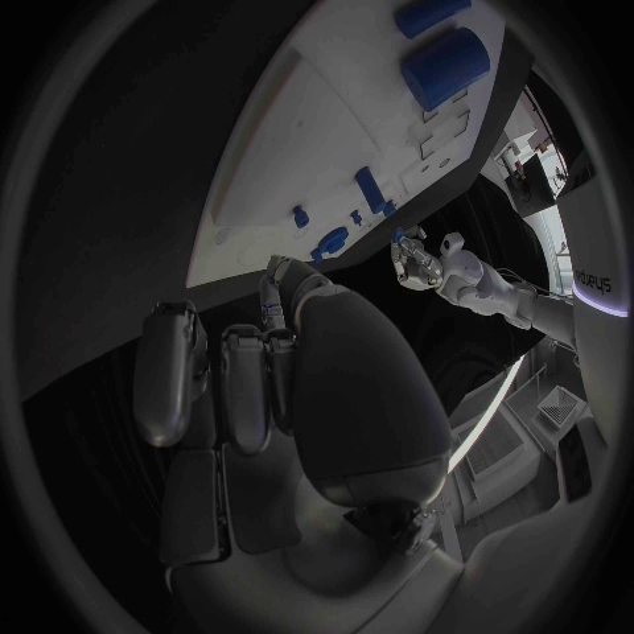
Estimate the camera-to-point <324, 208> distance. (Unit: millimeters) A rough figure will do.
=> About 182 mm.
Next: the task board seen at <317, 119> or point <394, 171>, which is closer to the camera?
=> The task board seen at <317, 119>.
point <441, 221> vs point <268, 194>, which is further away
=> Point <441, 221>.
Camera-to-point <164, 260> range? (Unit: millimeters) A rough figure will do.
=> About 132 mm.
